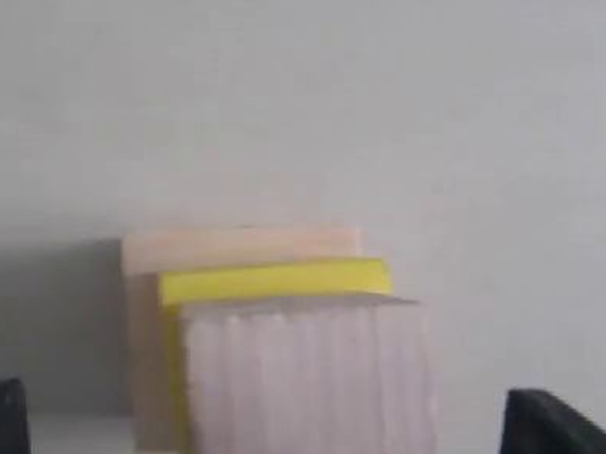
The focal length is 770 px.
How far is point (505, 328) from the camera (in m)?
0.35
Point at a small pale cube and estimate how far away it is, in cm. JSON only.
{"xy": [311, 389], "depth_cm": 14.8}
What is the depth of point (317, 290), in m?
0.20
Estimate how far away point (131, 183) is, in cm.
32.8
